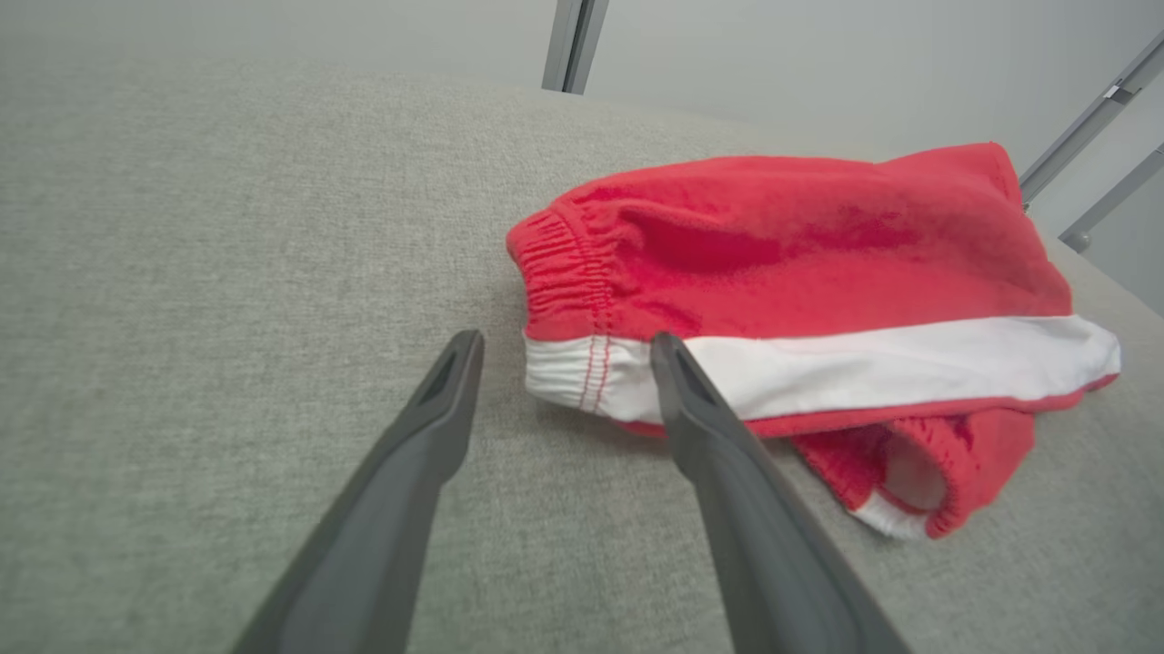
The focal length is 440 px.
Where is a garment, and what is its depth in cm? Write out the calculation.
Pixel: (850, 280)
Opposite edges: (805, 158), (823, 478)
Size in the image = √((823 - 805)² + (478 - 158)²) = 321 px
Real size ≈ 10.3 cm
Distance from the camera = focal length · real size / size in the image = 440 · 10.3 / 321 = 14.1 cm
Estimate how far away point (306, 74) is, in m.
0.243
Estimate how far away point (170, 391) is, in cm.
10.7
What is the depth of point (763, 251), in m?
0.137
